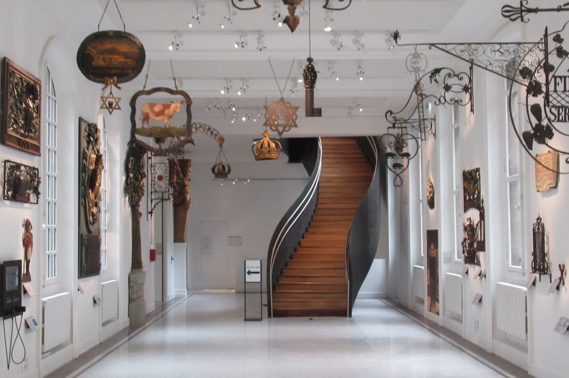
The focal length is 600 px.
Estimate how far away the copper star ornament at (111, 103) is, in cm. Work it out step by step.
Edges: (110, 88), (110, 114)
Real size: about 27.9 cm
Apparent size = 114 - 88 = 26 px
Depth = focal length * real size / apparent size = 600 * 27.9 / 26 = 643.8 cm
